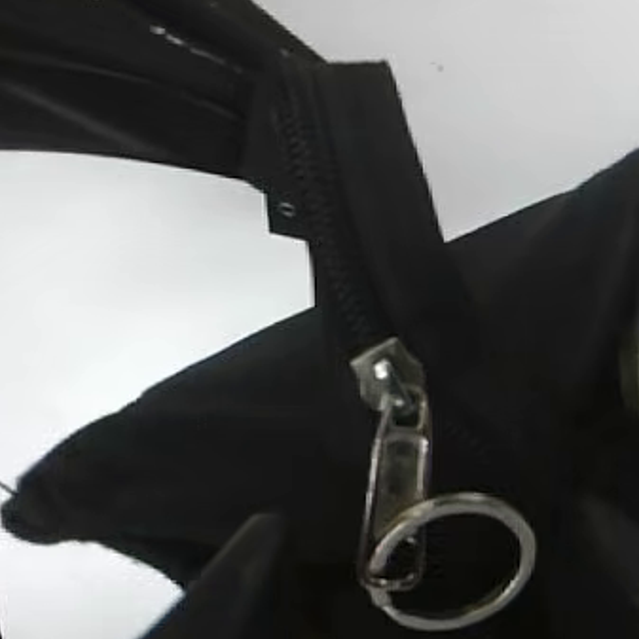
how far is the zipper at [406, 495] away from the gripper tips 1.9 centimetres
